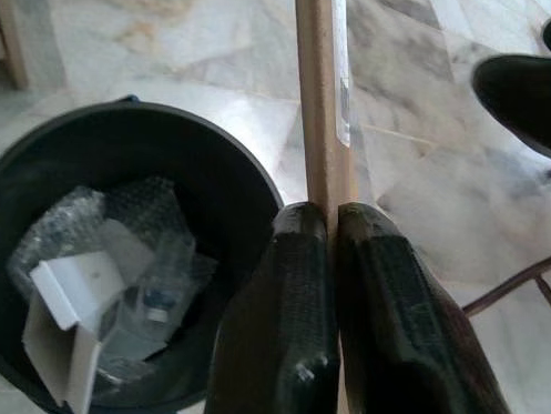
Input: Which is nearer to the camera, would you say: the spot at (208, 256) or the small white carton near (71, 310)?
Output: The small white carton near (71, 310)
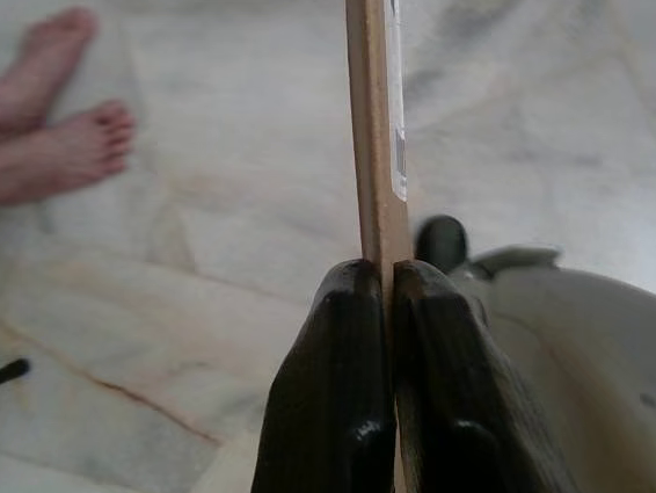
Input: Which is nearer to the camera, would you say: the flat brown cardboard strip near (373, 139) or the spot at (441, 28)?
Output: The flat brown cardboard strip near (373, 139)
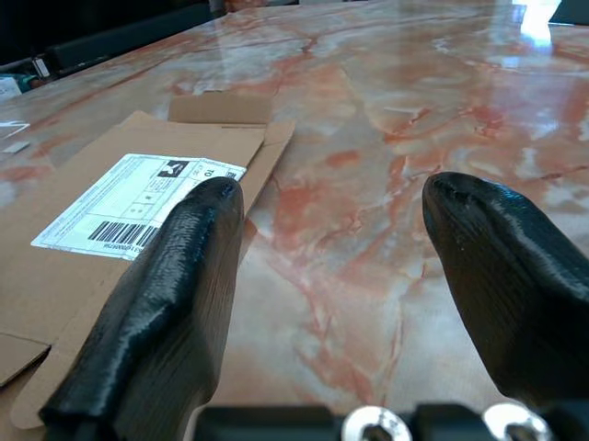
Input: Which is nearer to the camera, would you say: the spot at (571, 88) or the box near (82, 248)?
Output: The box near (82, 248)
